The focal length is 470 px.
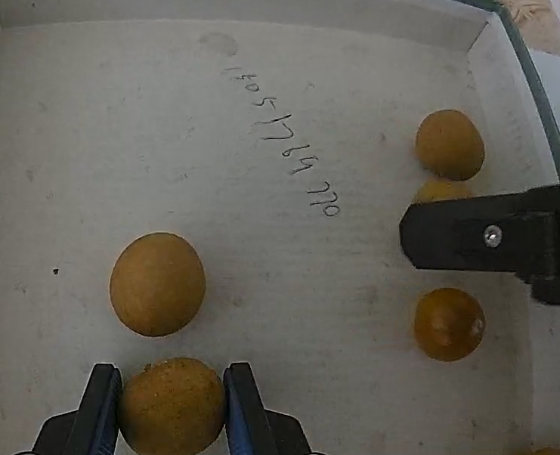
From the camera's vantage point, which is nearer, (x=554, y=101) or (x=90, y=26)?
(x=90, y=26)

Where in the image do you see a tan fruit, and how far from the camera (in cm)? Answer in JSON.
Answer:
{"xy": [157, 283], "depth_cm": 11.0}

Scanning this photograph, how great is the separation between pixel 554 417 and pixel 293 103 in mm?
147

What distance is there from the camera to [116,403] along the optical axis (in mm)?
103

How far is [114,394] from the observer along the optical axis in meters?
0.099

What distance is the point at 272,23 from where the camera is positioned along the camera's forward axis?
6.87 inches

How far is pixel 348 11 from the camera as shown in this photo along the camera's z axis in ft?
0.566

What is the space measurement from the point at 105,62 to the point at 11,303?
0.300ft

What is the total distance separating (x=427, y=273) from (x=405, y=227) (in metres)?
0.026

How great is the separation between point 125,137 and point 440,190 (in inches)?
4.10

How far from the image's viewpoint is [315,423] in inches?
5.08

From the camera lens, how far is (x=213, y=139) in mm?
151

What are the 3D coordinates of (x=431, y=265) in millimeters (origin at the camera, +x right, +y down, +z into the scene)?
(44, 10, 129)

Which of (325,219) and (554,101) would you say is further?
(554,101)

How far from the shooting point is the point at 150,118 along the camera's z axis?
149mm

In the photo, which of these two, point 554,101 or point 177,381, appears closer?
point 177,381

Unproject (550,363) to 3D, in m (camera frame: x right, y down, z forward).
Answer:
(0.101, 0.045, 0.144)

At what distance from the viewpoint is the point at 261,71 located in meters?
0.164
